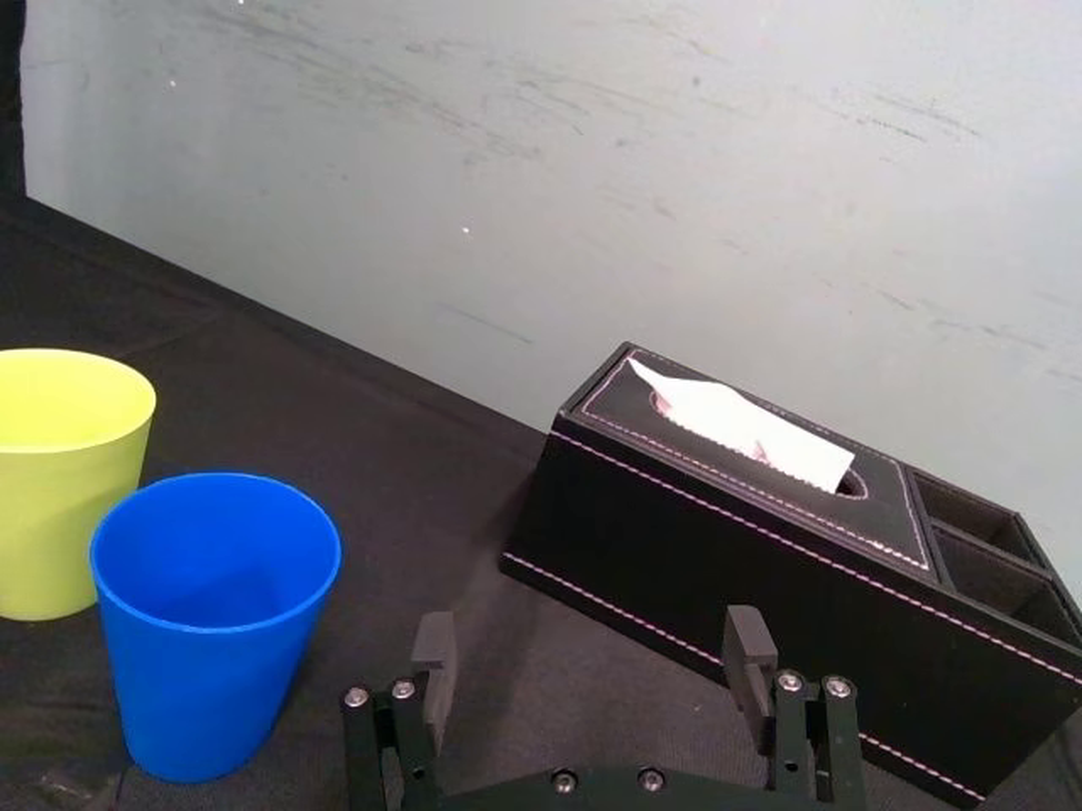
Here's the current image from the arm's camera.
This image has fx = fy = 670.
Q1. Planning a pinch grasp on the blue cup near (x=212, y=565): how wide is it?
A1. 2 inches

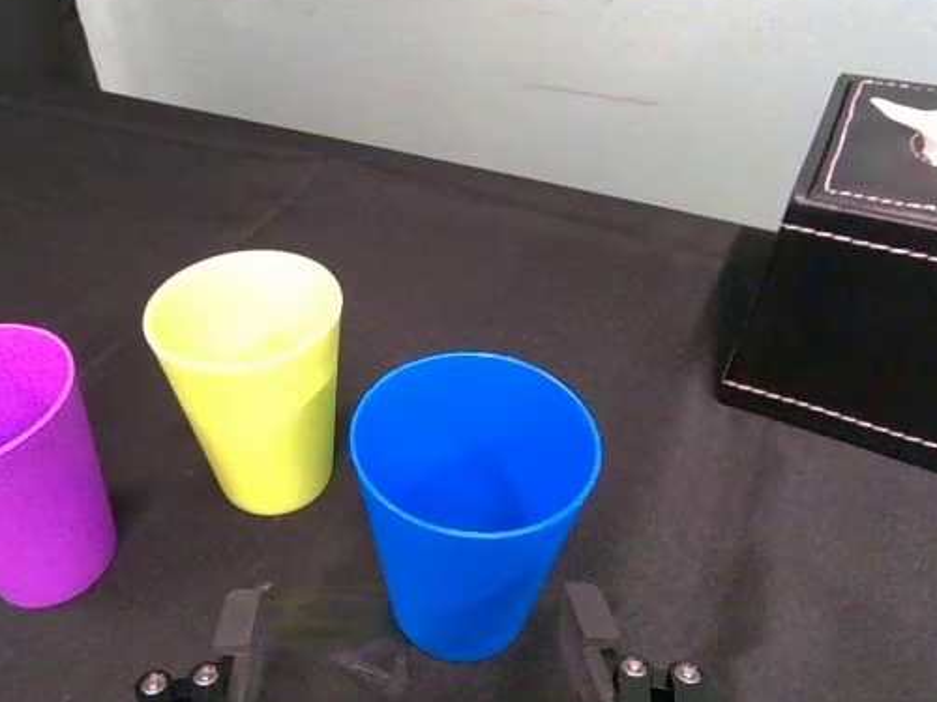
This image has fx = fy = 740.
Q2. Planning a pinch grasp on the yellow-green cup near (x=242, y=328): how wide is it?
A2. 2 inches

